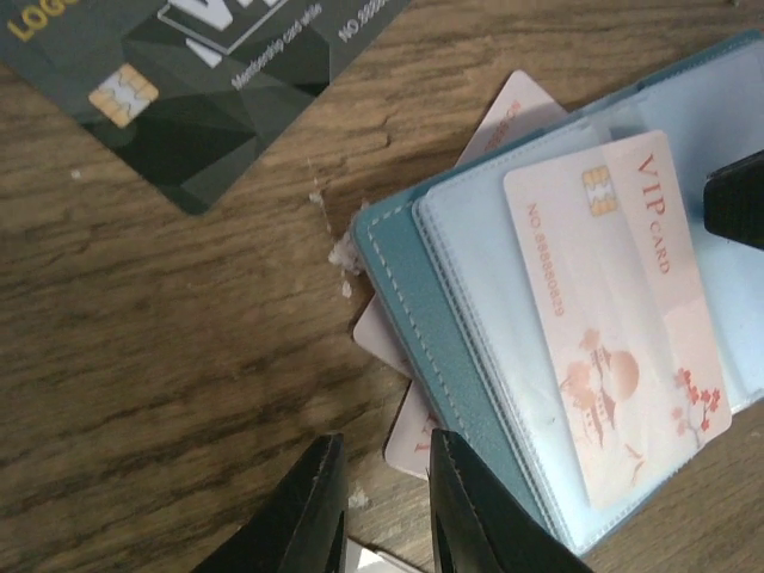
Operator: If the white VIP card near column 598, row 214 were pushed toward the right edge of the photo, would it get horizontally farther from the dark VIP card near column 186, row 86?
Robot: yes
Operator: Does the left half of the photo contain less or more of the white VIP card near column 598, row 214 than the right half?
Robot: less
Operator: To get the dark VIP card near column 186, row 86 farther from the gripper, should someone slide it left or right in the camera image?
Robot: left
